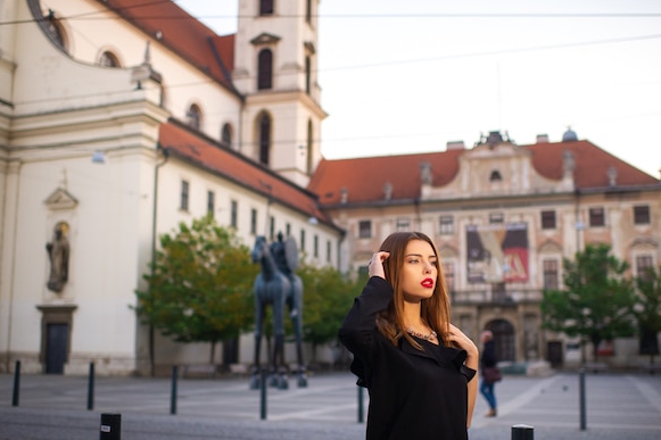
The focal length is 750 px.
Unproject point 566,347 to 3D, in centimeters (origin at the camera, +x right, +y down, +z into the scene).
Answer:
(1541, 834, 4924)

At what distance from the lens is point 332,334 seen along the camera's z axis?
42.6 m

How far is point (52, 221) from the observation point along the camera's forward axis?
32861 mm

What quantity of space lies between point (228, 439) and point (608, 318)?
130 feet

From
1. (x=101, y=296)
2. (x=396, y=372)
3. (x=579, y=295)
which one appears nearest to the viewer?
(x=396, y=372)

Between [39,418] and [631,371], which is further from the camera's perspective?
[631,371]

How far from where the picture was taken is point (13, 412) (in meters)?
13.4

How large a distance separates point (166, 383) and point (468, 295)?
31.0 metres

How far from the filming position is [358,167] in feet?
205

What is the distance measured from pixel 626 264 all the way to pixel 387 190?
18.0 m

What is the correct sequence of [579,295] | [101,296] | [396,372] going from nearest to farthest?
[396,372], [101,296], [579,295]

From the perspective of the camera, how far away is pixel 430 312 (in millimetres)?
3457

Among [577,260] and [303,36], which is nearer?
[577,260]

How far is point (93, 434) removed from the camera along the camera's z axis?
10.4 m

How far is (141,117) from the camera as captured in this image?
31.7 meters

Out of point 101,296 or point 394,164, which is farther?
point 394,164

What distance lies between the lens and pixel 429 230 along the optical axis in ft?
178

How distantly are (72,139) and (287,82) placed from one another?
2622 centimetres

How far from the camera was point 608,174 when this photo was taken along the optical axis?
5177cm

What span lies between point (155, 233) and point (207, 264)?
8.71 ft

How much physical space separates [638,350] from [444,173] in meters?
18.6

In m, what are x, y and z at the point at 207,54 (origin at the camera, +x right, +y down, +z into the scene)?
(-9.01, -12.18, 55.15)

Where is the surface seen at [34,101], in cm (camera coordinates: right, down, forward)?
(-1321, -529, 3357)
